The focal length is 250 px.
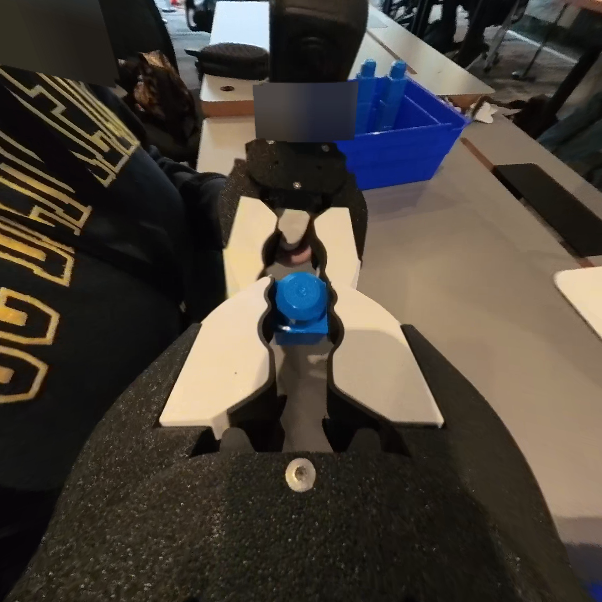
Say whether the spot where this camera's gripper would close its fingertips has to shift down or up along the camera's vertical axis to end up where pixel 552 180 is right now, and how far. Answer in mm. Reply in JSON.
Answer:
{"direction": "up", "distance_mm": 228}

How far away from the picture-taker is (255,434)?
0.24 meters

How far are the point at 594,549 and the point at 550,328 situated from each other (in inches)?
8.46

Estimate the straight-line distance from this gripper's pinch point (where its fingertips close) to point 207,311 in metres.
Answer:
0.21

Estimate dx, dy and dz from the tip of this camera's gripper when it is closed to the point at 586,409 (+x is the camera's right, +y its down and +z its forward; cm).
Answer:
(29.9, 12.4, 12.2)

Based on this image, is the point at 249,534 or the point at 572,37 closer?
the point at 249,534

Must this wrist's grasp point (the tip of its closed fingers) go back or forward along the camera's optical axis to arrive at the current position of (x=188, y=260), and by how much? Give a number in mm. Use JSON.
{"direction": "forward", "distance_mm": 109}

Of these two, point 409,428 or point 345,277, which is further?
point 345,277

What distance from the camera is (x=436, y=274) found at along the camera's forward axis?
0.36m

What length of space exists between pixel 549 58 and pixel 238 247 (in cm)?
531.4

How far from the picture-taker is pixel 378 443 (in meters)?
0.06

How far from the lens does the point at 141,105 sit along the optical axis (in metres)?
0.99

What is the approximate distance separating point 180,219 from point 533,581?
0.28 m

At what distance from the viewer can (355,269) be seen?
6.37 inches

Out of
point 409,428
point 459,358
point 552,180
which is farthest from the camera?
point 552,180

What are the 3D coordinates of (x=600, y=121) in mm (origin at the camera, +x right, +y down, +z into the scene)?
(1689, -1013, 1425)

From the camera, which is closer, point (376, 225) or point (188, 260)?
point (188, 260)

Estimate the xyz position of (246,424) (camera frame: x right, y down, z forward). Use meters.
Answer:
(-0.015, 0.034, 0.069)

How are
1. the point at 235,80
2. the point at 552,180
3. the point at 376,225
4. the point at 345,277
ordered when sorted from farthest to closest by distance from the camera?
the point at 235,80, the point at 552,180, the point at 376,225, the point at 345,277

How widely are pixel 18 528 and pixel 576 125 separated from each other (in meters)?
2.53

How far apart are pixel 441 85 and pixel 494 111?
15.9cm

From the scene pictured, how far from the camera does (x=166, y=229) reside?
0.21 metres

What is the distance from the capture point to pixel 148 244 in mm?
191

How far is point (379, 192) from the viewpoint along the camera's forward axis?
464 mm

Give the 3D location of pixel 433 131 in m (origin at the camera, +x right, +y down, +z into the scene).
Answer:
(0.207, -0.264, 0.394)

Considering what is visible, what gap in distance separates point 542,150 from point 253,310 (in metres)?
0.80

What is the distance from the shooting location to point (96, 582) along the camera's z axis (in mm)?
37
